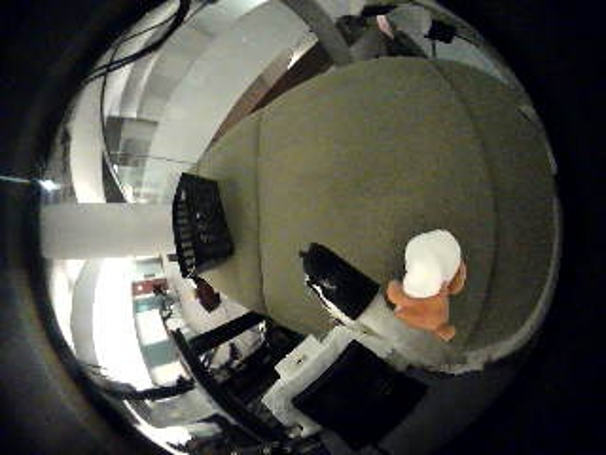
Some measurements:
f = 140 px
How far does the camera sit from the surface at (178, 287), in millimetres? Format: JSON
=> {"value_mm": 3496}
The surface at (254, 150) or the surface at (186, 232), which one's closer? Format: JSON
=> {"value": "surface at (254, 150)"}
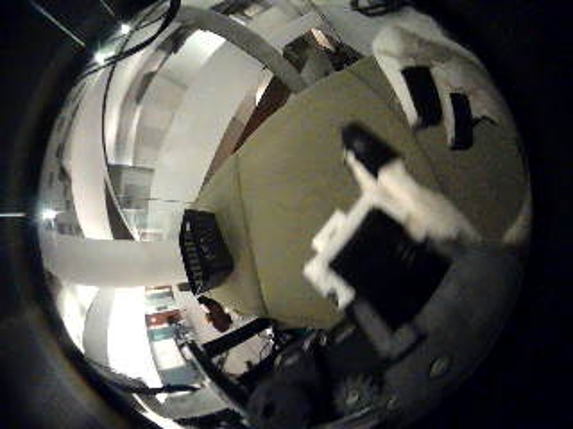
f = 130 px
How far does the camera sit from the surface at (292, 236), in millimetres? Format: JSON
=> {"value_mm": 362}
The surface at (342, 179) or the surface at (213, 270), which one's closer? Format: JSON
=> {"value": "surface at (342, 179)"}
